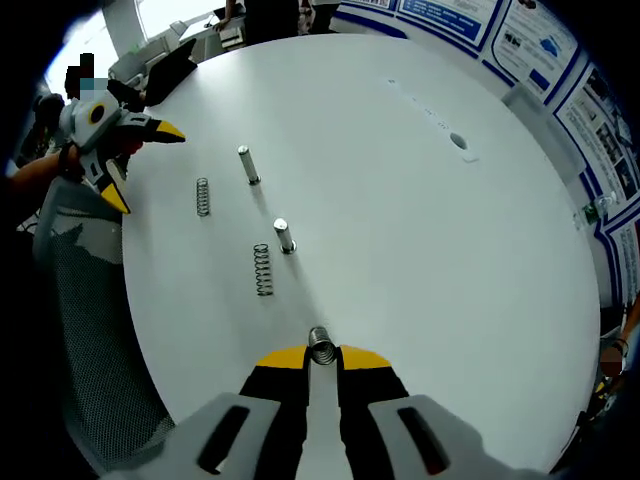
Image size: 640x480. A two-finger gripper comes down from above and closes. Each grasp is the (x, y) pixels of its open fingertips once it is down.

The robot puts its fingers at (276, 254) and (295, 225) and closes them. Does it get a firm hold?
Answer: Yes

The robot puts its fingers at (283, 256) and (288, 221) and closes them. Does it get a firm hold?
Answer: Yes

